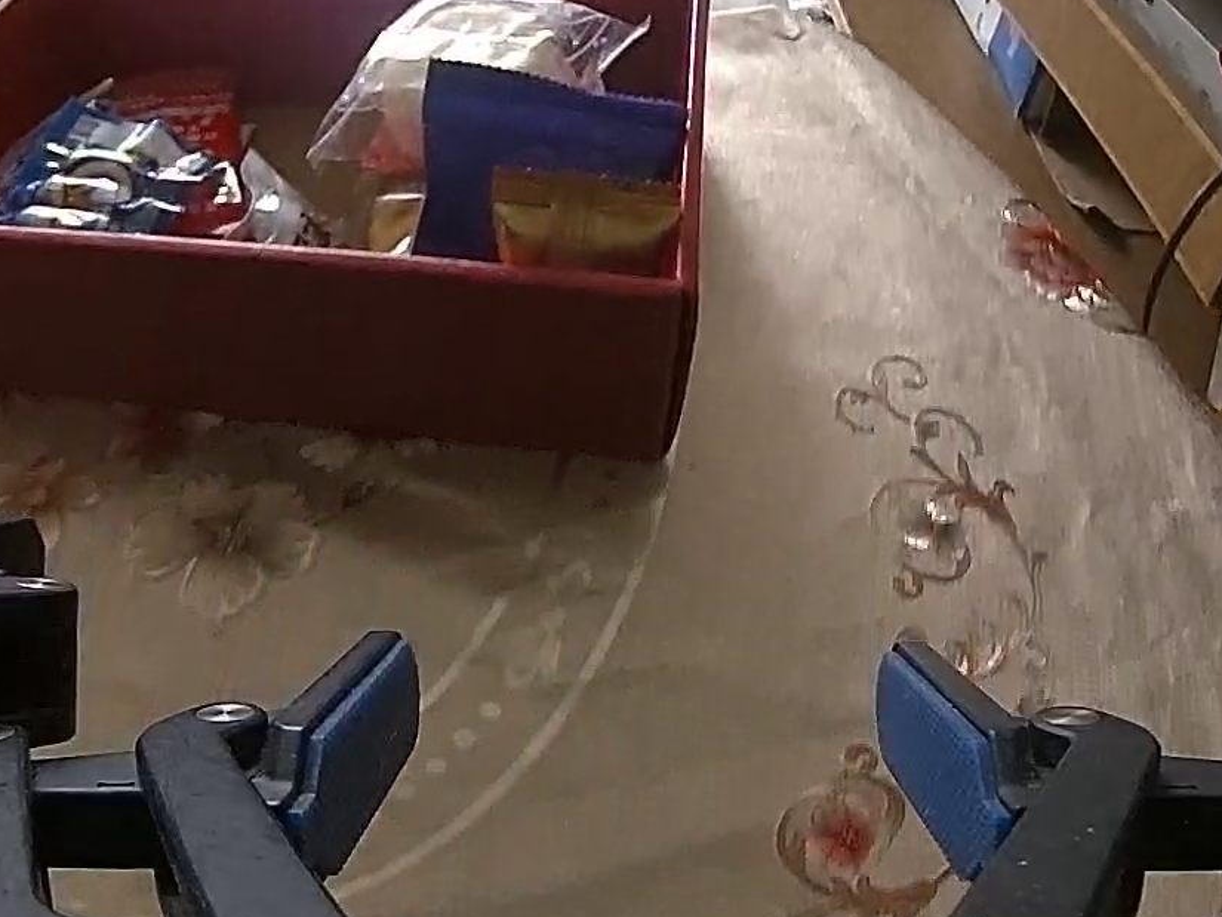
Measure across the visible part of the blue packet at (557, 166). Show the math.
Actual size ≈ 6.7 cm
Edges: (426, 157), (677, 175)
Apparent size = √((677 − 426)² + (175 − 157)²) = 252 px
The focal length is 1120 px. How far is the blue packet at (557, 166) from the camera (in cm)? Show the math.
Distance = focal length × actual size ÷ apparent size = 1120 × 6.7 ÷ 252 = 29.8 cm
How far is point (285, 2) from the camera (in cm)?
37.0
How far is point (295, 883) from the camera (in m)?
0.068
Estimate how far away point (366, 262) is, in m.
0.251
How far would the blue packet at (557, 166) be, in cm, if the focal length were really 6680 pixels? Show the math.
Distance = focal length × actual size ÷ apparent size = 6680 × 6.7 ÷ 252 = 177.6 cm
